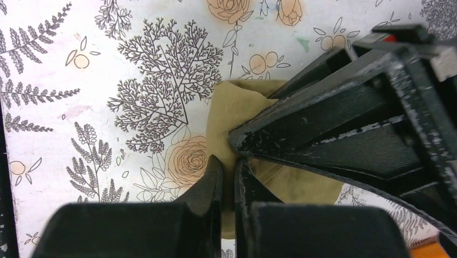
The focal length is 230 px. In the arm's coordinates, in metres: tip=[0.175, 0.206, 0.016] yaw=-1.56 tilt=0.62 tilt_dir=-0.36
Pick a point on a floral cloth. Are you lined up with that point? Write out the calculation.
Floral cloth: at (115, 64)
Spot straight below the gripper: (224, 151)
Offset right in the picture ~ -0.062 m
Offset up in the picture ~ 0.060 m
Picture right, in the arm's axes = (cos(yaw), sin(yaw)) = (cos(-1.56), sin(-1.56)) = (0.011, -1.000)
Picture up, in the arm's axes = (-sin(yaw), cos(yaw)) = (1.000, 0.011)
Move = offset right * picture right + offset up * picture up = -0.062 * (0.011, -1.000) + 0.060 * (1.000, 0.011) = (0.059, 0.063) m
Target = tip + move = (0.175, 0.206) + (0.059, 0.063) = (0.234, 0.269) m
Distance to move = sqrt(0.059**2 + 0.063**2) = 0.086 m
Lined up (within 0.02 m)? 0.086 >= 0.02, so no
